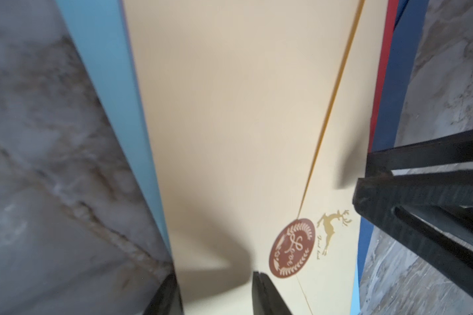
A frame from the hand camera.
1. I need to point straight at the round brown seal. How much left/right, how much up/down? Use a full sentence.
Relative to where the gripper currently aims, the round brown seal lies 1.4 in right and 0.3 in up.
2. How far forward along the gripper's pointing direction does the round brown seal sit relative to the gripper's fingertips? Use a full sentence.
Only counting the approach direction, the round brown seal is forward of the fingertip plane by 0.5 in.
